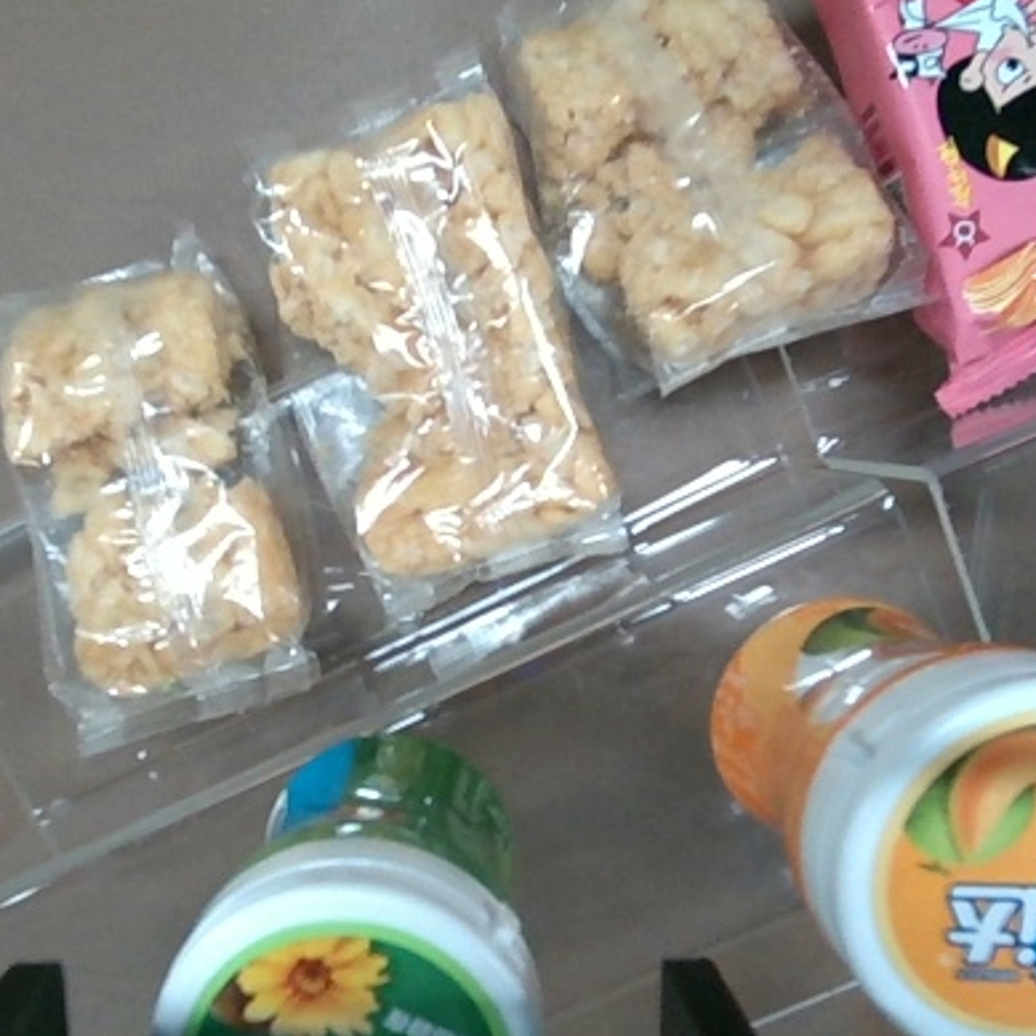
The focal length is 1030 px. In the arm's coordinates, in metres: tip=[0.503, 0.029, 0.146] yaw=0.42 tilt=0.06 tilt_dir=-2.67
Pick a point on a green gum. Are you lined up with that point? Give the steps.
Green gum: pixel (350, 1032)
Going straight down, the gripper lands at: (373, 971)
Offset right in the picture ≈ -0.001 m
Offset up in the picture ≈ -0.001 m
Picture right, in the arm's axes = (cos(yaw), sin(yaw)) = (cos(0.42), sin(0.42)) = (0.913, 0.408)
Picture up, in the arm's axes = (-sin(yaw), cos(yaw)) = (-0.408, 0.913)
Move = offset right × picture right + offset up × picture up = -0.001 × (0.913, 0.408) + (-0.001) × (-0.408, 0.913) = (-0.001, -0.001) m
New position = tip + move = (0.503, 0.029) + (-0.001, -0.001) = (0.502, 0.028) m
Distance to move = √((-0.001)² + (-0.001)²) = 0.001 m
Lined up (within 0.02 m)? 0.001 < 0.02, so yes
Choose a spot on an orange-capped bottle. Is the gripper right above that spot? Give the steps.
Orange-capped bottle: pixel (986, 818)
Going straight down, the gripper lands at: (373, 971)
Offset right in the picture ≈ 0.082 m
Offset up in the picture ≈ 0.029 m
Picture right, in the arm's axes = (cos(yaw), sin(yaw)) = (cos(0.42), sin(0.42)) = (0.913, 0.408)
Picture up, in the arm's axes = (-sin(yaw), cos(yaw)) = (-0.408, 0.913)
Move = offset right × picture right + offset up × picture up = 0.082 × (0.913, 0.408) + 0.029 × (-0.408, 0.913) = (0.063, 0.060) m
New position = tip + move = (0.503, 0.029) + (0.063, 0.060) = (0.566, 0.089) m
Distance to move = √(0.063² + 0.060²) = 0.087 m
Lined up (within 0.02 m)? 0.087 ≥ 0.02, so no
